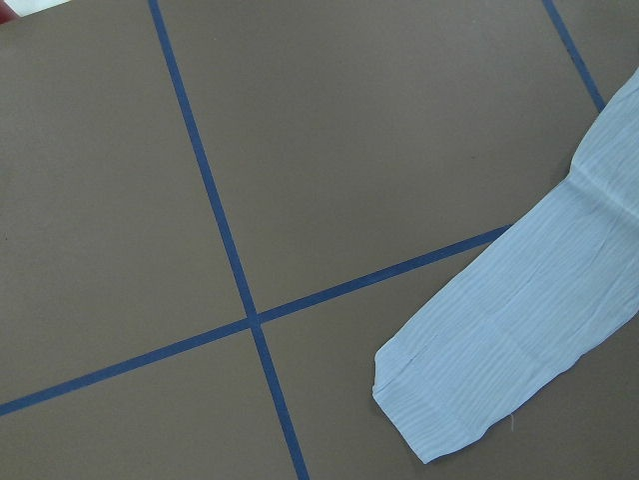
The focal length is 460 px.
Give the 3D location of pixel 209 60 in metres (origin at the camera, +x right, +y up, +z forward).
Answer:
(-0.117, 0.193, 0.492)

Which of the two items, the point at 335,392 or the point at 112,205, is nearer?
the point at 335,392

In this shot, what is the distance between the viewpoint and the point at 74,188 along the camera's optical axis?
46.9 cm

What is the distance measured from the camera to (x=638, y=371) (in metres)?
0.419

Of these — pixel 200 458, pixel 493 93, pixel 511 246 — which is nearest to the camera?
pixel 200 458

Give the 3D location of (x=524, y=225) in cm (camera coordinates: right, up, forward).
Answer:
(19.7, 1.7, 44.7)

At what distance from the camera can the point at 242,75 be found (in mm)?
487

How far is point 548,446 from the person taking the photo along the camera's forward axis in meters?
0.410

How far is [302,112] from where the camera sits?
1.565 ft

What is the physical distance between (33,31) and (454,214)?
19.35 inches

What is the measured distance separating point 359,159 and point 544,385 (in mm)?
272

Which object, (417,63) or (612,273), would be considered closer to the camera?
(612,273)

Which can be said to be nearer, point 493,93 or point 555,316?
point 555,316

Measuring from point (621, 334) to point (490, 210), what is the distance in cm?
16.3

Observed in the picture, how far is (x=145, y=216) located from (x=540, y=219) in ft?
1.267

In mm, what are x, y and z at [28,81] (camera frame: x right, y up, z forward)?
(-311, 172, 493)

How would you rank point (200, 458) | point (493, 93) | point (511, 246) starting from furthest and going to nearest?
point (493, 93)
point (511, 246)
point (200, 458)

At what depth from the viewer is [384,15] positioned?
49.6 centimetres

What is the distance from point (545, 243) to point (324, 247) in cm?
21.0

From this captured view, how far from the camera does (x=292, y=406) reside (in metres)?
0.423

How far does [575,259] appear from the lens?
17.23 inches

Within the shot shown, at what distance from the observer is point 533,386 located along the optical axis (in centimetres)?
41.7

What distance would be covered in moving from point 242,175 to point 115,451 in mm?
282
